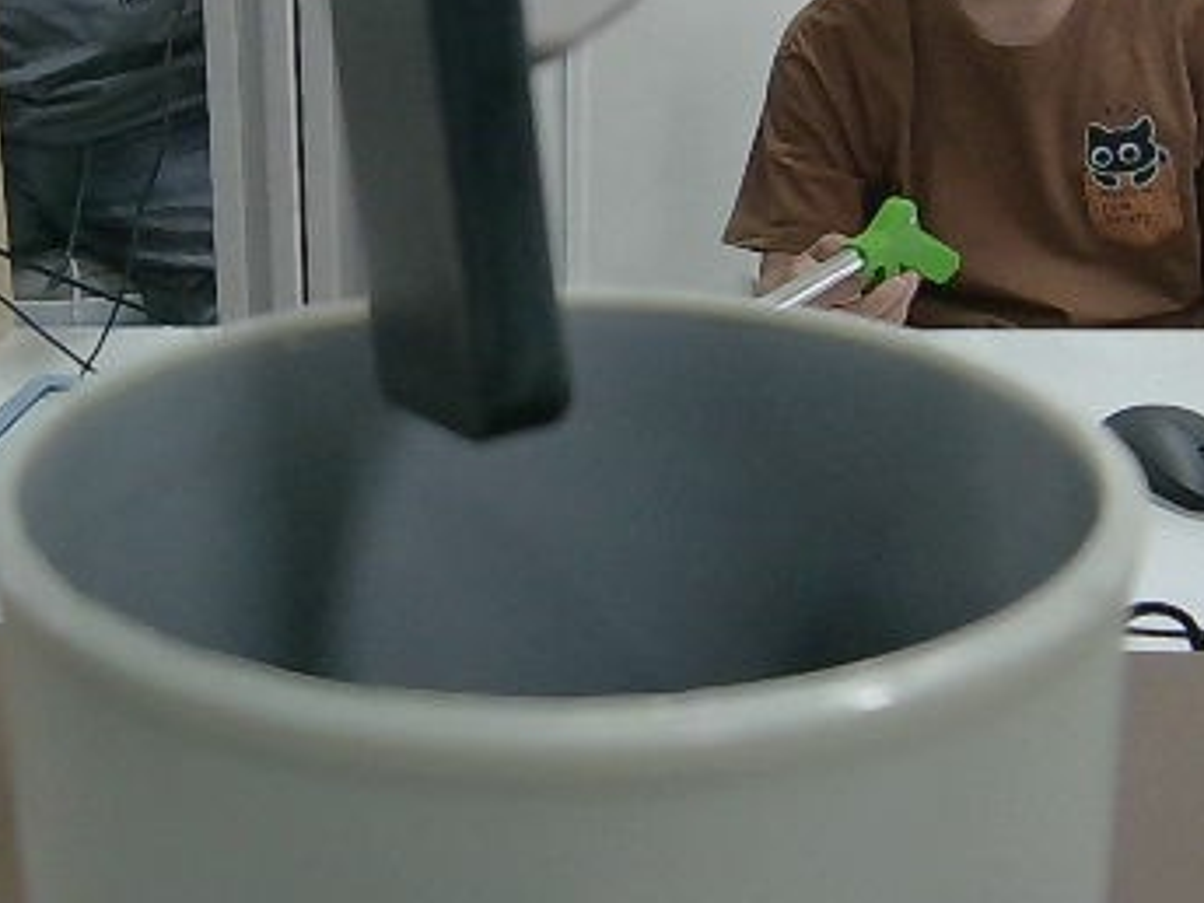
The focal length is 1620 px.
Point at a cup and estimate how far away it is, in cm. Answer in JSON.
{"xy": [666, 733], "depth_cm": 8.4}
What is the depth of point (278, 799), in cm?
8.9
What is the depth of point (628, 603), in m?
0.156
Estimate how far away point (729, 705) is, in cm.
8.6
